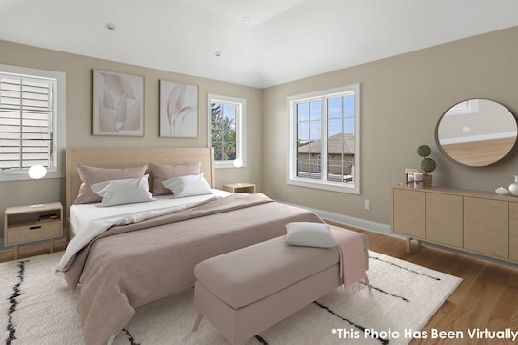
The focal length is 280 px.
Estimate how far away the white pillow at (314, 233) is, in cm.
207.0
